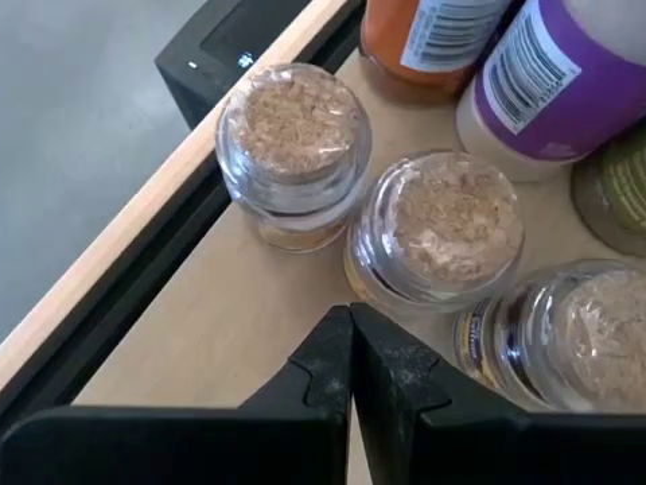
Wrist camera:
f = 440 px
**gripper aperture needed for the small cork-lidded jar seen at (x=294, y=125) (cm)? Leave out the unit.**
3.6

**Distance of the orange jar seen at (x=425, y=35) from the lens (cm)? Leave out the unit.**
13.0

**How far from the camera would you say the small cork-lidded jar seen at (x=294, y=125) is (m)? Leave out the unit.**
0.097

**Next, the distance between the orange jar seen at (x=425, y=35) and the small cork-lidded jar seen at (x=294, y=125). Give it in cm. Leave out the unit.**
6.3

